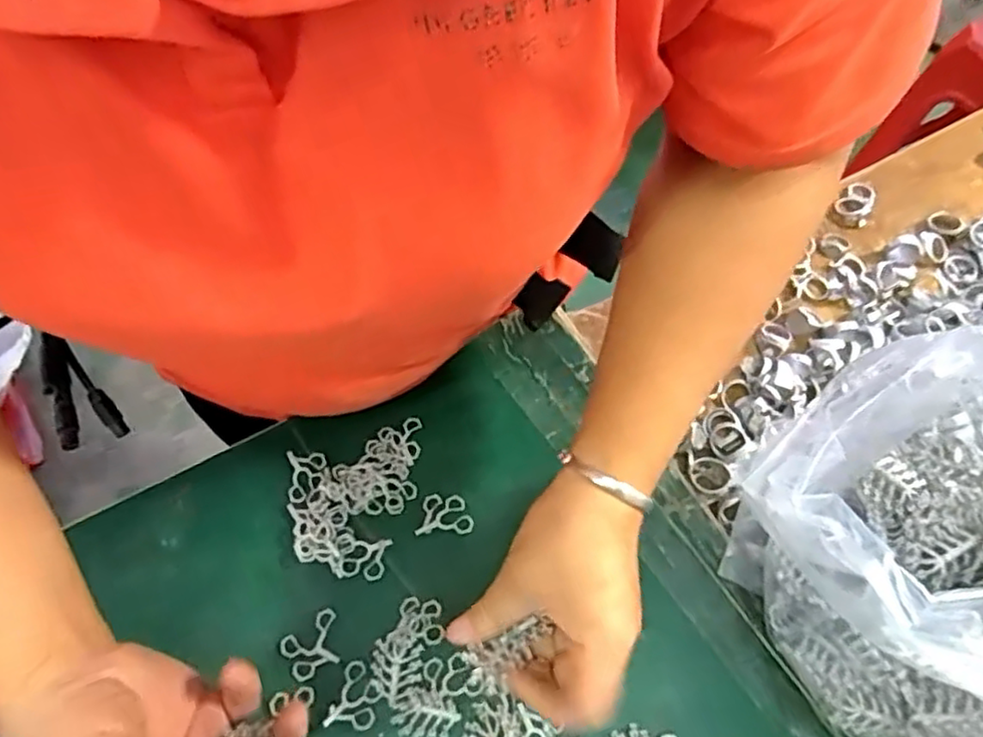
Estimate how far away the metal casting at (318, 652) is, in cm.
39.0
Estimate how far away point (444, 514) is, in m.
0.424
